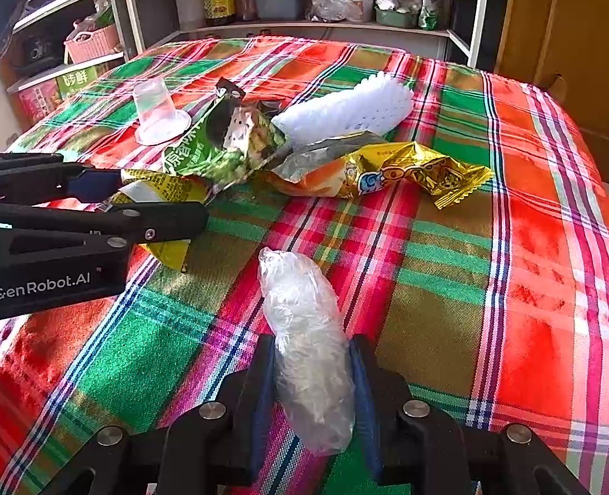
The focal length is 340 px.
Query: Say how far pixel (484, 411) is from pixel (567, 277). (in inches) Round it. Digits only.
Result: 4
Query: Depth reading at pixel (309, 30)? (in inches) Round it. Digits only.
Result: 42
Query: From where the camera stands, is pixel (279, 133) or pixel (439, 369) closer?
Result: pixel (439, 369)
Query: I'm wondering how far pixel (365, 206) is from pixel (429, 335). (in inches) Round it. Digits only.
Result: 3
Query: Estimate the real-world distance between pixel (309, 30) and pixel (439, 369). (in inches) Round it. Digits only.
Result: 49
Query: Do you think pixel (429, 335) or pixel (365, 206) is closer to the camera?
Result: pixel (429, 335)
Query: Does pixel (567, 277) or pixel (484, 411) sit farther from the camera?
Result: pixel (567, 277)
